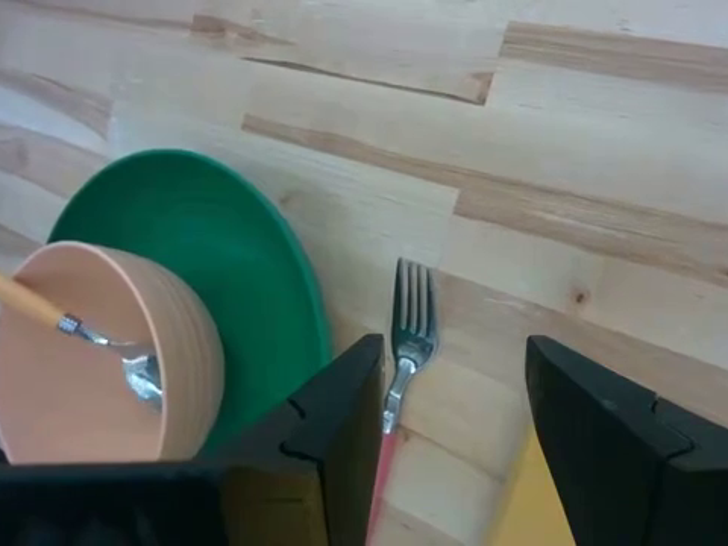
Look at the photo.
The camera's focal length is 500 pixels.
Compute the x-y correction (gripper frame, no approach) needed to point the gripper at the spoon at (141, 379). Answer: 19.3 cm to the left, 12.1 cm down
